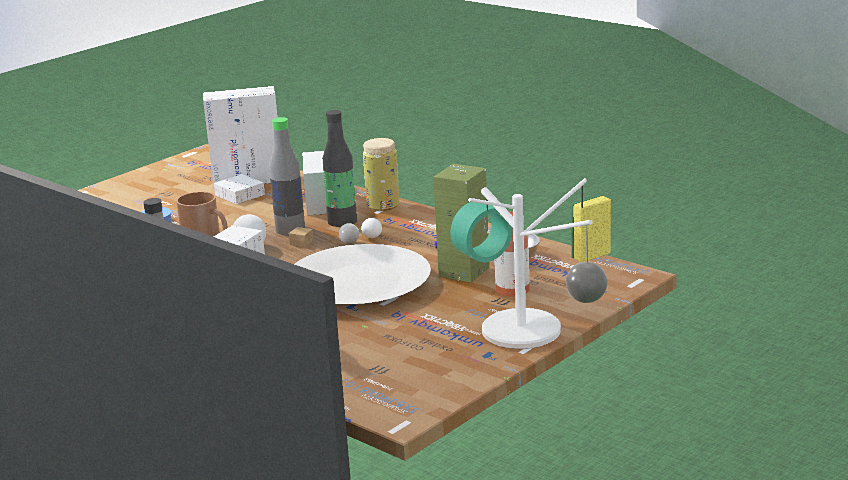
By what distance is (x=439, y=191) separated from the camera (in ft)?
8.136

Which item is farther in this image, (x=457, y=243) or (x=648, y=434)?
(x=648, y=434)

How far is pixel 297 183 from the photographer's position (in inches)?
107.89

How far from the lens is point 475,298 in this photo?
2.458m

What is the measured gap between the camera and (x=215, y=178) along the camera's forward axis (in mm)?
3029

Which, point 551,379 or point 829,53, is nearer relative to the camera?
point 551,379

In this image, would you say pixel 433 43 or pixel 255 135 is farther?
pixel 433 43

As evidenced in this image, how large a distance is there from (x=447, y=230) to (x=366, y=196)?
1.351 ft

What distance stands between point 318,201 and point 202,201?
0.248 meters

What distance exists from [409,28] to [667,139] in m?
2.320

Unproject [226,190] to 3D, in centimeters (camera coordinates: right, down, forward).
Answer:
(-41.9, -10.5, 295.9)

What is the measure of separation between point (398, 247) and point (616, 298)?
44.1cm

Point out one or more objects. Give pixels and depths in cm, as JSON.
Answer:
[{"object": "sponge", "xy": [596, 230], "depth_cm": 235.4}]

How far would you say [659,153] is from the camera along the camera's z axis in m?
5.587

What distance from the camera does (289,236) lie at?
2718 millimetres

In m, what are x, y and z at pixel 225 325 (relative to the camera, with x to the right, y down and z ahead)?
(-0.281, 0.121, 1.976)

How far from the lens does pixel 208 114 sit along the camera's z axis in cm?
297.3

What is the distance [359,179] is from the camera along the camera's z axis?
549.2cm
